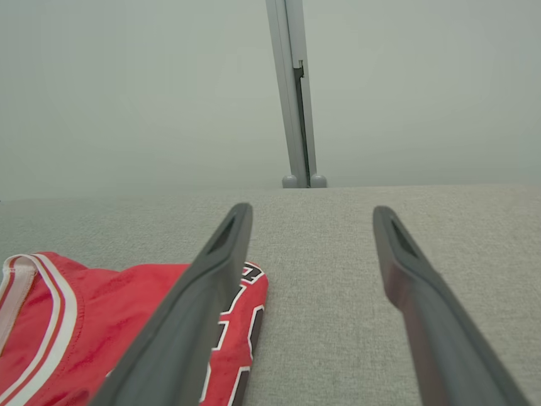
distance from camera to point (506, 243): 276 millimetres
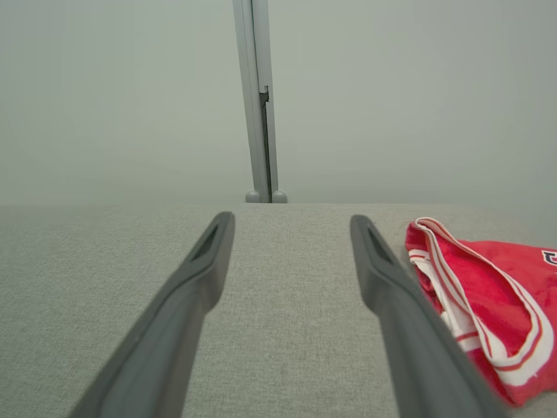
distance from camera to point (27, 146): 794 millimetres
